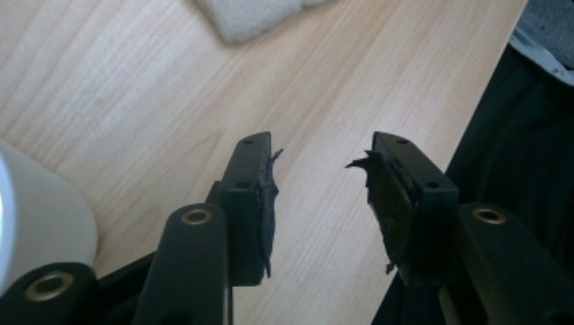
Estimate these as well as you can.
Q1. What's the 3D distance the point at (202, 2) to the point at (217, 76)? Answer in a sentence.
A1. The Euclidean distance from the point at (202, 2) to the point at (217, 76) measures 45 mm.

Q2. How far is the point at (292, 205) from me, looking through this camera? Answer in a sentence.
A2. The point at (292, 205) appears at a camera distance of 188 mm.

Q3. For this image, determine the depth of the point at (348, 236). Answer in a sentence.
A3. The point at (348, 236) is at a depth of 192 mm.

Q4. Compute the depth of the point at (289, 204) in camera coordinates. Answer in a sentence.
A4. The point at (289, 204) is at a depth of 188 mm.

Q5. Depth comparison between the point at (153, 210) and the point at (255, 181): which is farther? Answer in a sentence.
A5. Out of the point at (153, 210) and the point at (255, 181), the one further from the camera is the point at (153, 210).

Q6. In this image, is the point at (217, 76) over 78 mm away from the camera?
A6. yes

